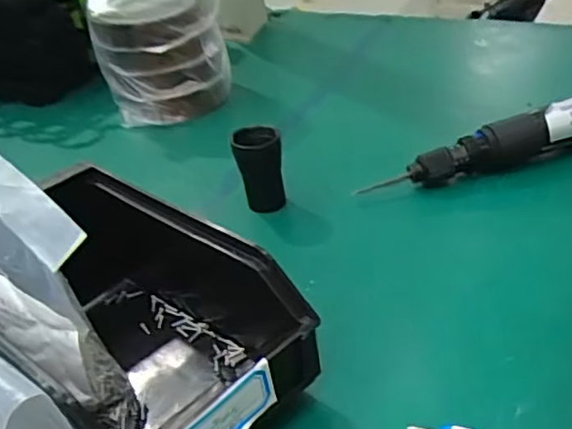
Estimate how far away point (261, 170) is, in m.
0.42
